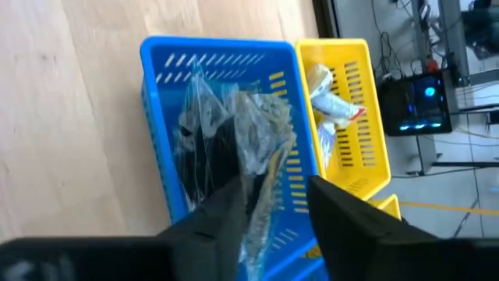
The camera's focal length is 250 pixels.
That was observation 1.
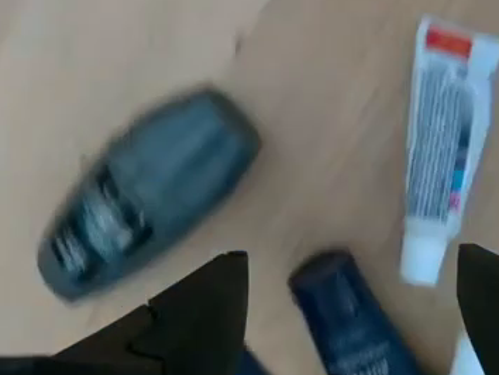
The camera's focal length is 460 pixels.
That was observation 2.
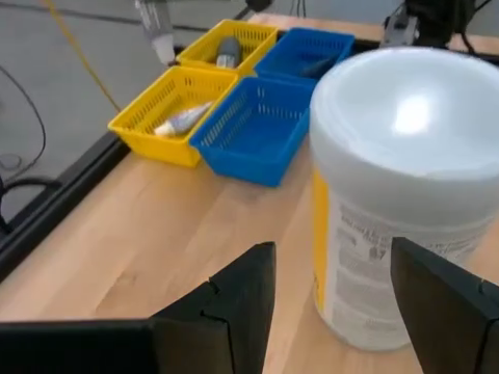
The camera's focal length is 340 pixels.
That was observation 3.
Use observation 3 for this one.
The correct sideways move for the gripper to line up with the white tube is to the left.
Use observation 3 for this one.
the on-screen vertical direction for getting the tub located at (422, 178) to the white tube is up
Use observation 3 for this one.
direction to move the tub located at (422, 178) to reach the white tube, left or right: left
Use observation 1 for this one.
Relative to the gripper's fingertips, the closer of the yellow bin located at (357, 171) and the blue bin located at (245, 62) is the blue bin.
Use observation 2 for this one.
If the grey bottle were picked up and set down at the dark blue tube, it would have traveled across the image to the right.
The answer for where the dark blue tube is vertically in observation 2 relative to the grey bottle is down.
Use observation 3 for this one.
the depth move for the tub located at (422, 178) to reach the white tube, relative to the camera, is farther
